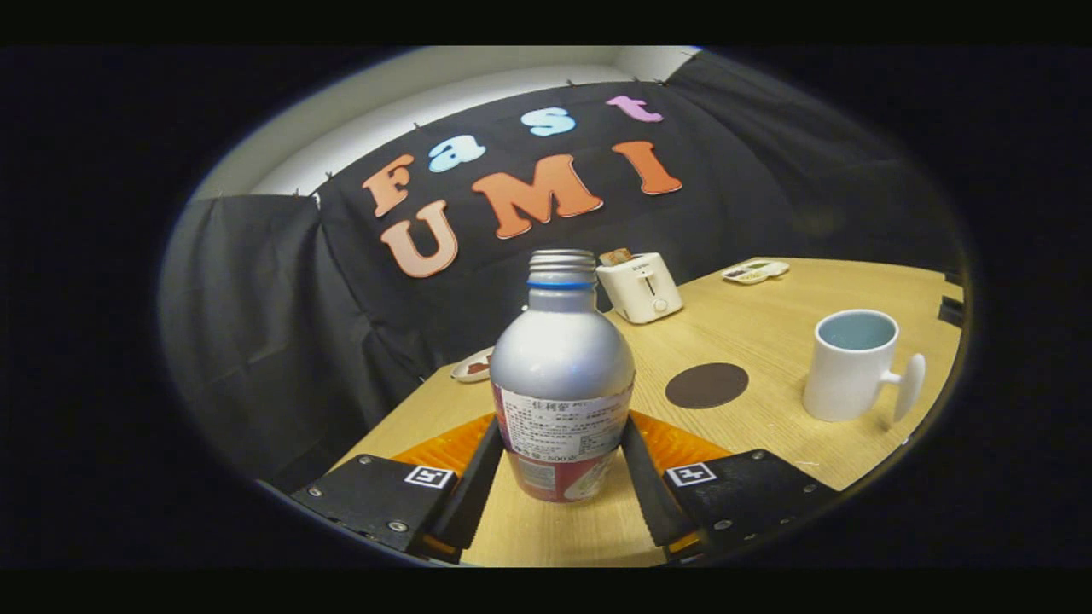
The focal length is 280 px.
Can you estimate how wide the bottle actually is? About 5.8 cm
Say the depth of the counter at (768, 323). About 31.7 cm
